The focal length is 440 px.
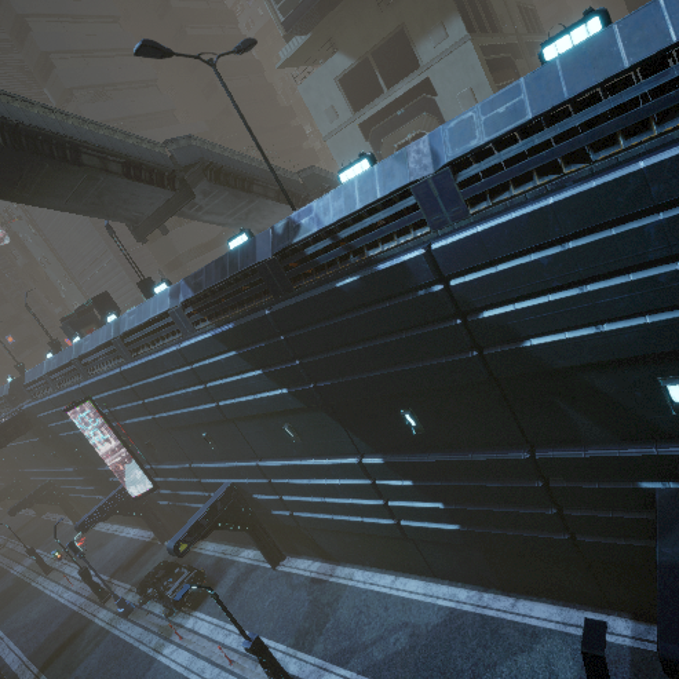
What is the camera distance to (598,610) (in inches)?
517

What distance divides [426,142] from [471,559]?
527 inches

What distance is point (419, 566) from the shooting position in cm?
1728

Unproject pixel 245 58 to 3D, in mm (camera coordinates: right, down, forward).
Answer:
(-11169, -33857, 51026)

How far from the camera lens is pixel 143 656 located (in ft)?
73.9

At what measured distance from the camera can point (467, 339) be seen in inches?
410

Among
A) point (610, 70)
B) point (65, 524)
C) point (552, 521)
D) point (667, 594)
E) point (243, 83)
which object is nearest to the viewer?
point (610, 70)

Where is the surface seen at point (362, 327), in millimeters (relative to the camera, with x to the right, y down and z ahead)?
(666, -389, 12007)

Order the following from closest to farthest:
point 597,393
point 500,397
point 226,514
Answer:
1. point 597,393
2. point 500,397
3. point 226,514

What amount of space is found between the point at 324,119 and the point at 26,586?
138 feet

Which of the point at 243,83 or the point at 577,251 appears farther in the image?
the point at 243,83

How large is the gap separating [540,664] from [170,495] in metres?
21.4

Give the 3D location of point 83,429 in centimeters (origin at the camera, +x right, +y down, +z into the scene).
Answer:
(-1656, 564, 3039)

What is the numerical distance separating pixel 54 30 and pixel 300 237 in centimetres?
3954

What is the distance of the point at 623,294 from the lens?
313 inches

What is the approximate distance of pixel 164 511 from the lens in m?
30.5

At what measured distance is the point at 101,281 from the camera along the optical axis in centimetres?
4248

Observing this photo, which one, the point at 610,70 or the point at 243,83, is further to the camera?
the point at 243,83

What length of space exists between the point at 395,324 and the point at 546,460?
508cm

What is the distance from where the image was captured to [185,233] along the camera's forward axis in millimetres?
39303

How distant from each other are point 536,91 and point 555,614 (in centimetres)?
1455

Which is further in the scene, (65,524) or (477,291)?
(65,524)

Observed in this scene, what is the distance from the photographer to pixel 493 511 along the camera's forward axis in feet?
43.0
